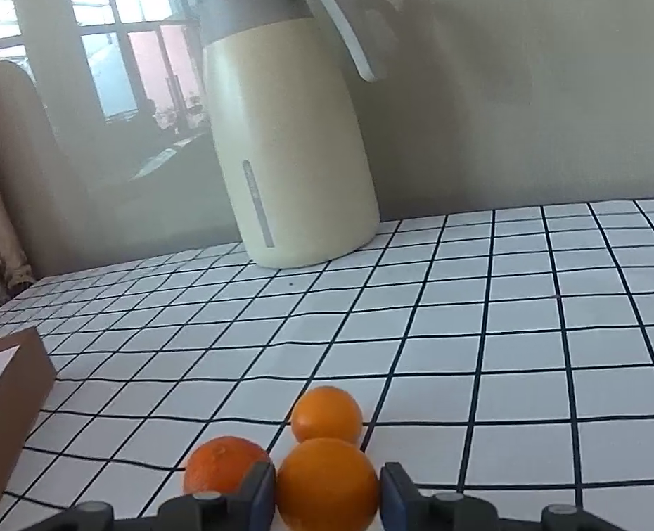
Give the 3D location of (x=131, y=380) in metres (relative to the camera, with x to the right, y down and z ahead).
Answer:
(-0.138, 0.078, 0.345)

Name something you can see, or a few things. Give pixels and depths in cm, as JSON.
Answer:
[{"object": "smooth orange", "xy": [328, 492], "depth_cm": 11.8}]

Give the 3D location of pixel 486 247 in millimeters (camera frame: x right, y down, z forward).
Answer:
(129, -17, 414)

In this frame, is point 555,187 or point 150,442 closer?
point 150,442

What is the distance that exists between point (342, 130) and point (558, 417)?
31.3cm

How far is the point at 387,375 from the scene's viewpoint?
10.92 inches

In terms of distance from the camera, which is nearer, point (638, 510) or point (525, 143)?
point (638, 510)

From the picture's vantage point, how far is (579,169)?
0.480 m

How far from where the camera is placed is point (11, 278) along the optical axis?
0.761 metres

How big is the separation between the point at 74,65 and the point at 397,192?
46.9cm

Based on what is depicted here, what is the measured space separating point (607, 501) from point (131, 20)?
672 millimetres

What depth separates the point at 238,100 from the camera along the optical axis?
0.430m

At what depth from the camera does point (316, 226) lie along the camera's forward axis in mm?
453

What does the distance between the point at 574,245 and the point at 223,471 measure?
318 millimetres

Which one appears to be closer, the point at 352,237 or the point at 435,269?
the point at 435,269

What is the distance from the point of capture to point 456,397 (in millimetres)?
244

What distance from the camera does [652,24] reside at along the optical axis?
0.401 m

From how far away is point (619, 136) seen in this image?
0.454m
